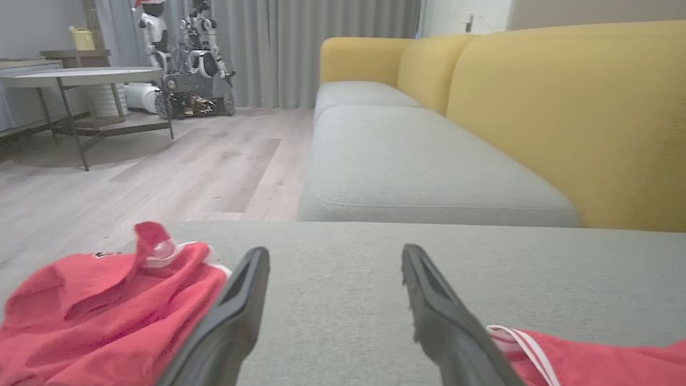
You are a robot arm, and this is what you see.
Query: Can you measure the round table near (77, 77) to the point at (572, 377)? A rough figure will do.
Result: Roughly 218 cm
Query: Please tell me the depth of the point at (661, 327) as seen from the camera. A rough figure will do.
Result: Roughly 29 cm
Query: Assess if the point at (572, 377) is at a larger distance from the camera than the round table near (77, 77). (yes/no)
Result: No
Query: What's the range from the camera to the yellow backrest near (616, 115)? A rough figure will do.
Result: Roughly 66 cm
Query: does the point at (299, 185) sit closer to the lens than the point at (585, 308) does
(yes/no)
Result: No
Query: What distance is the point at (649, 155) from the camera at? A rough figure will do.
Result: Roughly 59 cm
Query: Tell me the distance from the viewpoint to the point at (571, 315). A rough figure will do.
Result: Roughly 30 cm
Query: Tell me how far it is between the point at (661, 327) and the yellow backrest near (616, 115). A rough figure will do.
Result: Roughly 52 cm
